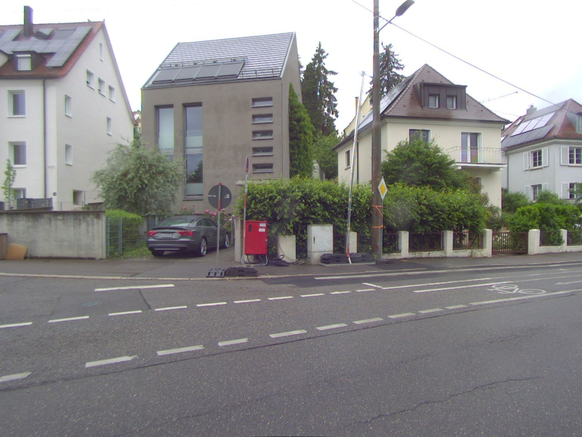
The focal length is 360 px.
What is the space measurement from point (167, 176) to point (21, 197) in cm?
1088

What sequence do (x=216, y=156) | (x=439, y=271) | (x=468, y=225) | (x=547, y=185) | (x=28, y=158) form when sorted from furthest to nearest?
(x=547, y=185), (x=28, y=158), (x=216, y=156), (x=468, y=225), (x=439, y=271)

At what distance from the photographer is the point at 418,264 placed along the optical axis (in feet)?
37.6

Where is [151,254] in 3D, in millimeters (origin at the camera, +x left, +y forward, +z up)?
(4830, 12391, -1192)

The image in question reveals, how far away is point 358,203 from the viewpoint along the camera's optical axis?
1266cm

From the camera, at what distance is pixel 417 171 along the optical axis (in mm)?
18320

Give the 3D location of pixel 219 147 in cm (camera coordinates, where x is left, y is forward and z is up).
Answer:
(376, 1879, 356)

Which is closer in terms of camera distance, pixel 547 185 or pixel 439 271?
pixel 439 271

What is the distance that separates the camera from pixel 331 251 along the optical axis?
11.3m

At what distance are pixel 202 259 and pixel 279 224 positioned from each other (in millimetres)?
2669

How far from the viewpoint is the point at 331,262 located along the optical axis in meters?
11.1

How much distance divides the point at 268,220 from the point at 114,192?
742 cm

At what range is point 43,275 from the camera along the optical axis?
809 cm

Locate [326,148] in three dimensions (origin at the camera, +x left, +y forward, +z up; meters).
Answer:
(-4.03, 40.87, 7.64)

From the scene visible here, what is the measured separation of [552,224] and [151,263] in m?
19.3

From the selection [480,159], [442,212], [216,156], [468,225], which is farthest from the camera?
[480,159]

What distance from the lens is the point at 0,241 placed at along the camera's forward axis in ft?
38.0

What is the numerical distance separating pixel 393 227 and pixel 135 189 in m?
10.6

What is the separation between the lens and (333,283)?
27.4 ft

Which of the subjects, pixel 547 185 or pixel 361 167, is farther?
pixel 547 185

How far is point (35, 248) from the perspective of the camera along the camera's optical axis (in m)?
11.6

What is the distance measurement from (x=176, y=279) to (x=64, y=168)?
19128 millimetres

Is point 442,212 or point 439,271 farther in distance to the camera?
point 442,212
